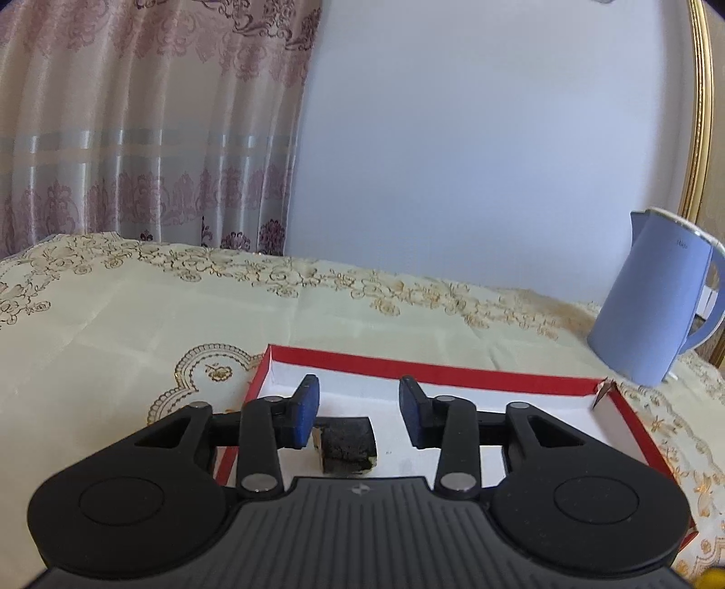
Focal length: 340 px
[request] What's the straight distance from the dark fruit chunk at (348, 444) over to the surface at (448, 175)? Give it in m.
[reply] Close to 0.961 metres.
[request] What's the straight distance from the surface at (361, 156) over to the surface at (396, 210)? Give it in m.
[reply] Close to 0.209 metres.
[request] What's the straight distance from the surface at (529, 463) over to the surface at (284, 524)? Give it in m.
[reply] Close to 0.051 metres.
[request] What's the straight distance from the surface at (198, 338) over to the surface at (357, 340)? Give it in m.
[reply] Close to 0.151 metres.
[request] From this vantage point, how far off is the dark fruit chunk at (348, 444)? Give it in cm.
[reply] About 17.1 centimetres from the camera.
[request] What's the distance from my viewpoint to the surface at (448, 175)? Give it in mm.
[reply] I'd estimate 966 millimetres.
